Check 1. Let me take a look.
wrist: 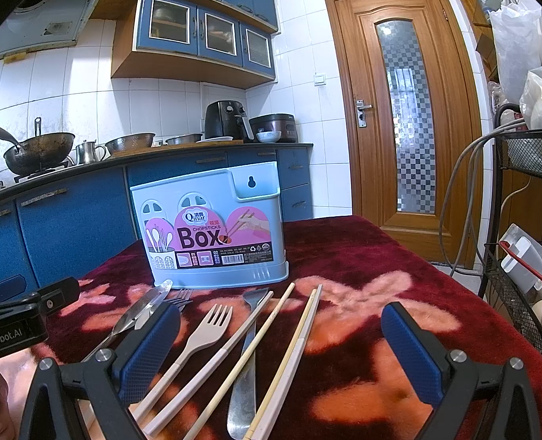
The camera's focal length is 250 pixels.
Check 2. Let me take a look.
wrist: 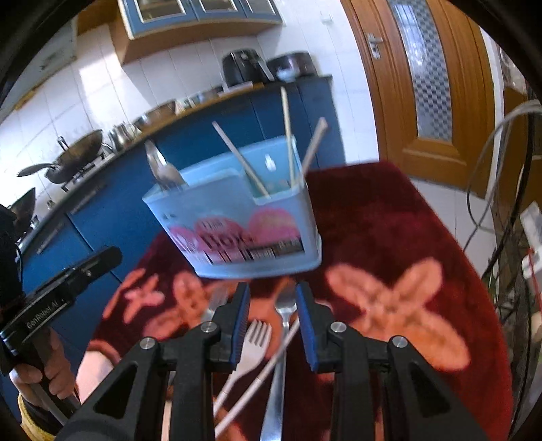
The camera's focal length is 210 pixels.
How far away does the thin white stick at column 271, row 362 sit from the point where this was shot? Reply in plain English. The thin white stick at column 271, row 362 has a depth from the camera of 0.164 metres.
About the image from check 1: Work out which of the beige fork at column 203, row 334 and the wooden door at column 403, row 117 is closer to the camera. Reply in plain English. The beige fork at column 203, row 334 and the wooden door at column 403, row 117 differ in depth, and the closer of them is the beige fork.
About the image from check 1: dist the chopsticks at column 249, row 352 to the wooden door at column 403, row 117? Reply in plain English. The segment joining the chopsticks at column 249, row 352 and the wooden door at column 403, row 117 has a length of 1.542 metres.
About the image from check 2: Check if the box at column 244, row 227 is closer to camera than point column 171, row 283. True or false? true
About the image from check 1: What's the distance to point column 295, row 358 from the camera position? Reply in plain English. Looking through the camera, point column 295, row 358 is about 0.145 metres away.
